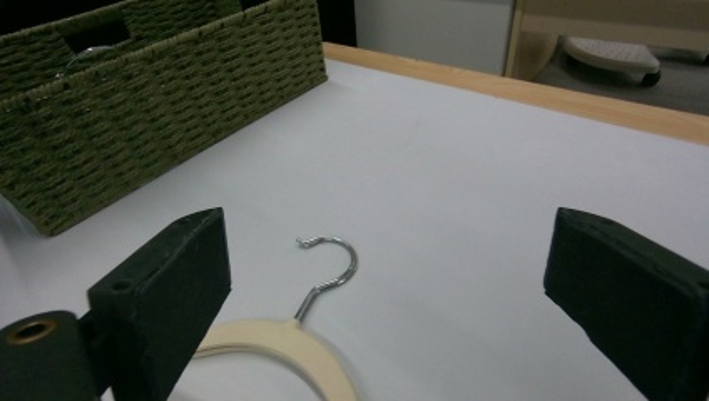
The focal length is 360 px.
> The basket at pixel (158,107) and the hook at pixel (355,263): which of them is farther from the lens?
basket
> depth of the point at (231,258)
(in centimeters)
29.2
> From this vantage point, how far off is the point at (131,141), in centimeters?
35.1
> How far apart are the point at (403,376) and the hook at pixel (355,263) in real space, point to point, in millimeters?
88
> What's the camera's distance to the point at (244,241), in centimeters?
30.4
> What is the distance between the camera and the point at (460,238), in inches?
11.0
